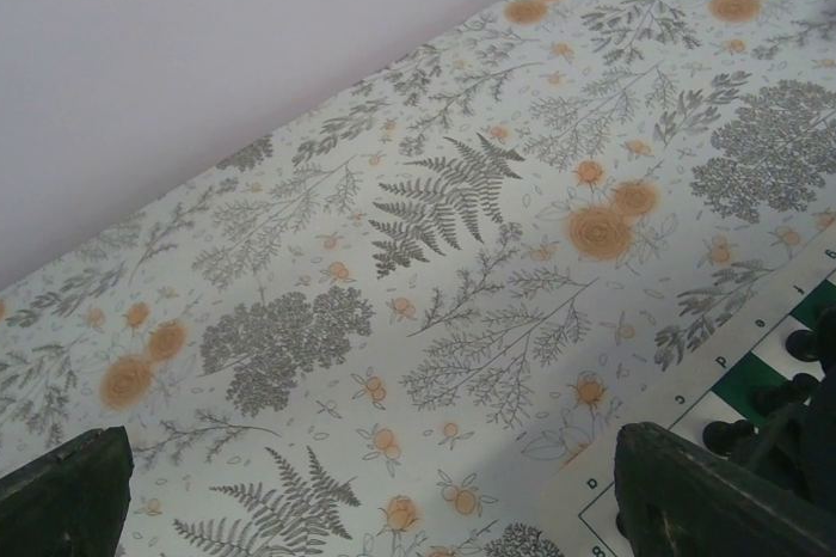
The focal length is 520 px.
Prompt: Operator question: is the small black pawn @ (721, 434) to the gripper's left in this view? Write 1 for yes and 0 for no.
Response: 0

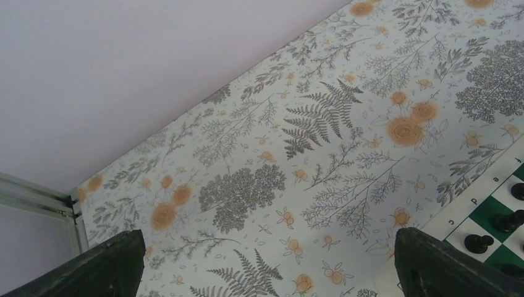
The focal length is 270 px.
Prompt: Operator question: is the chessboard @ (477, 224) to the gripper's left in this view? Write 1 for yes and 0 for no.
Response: 0

